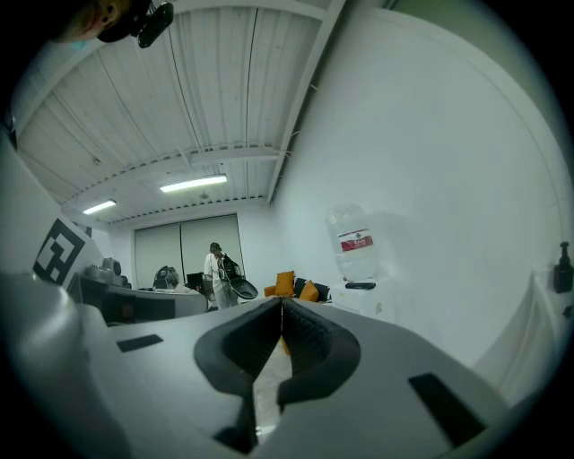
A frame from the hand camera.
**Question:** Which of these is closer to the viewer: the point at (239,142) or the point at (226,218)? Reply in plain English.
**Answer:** The point at (239,142) is closest.

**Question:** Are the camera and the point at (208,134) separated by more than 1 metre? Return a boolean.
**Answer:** true

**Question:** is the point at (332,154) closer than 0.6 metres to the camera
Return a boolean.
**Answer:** false

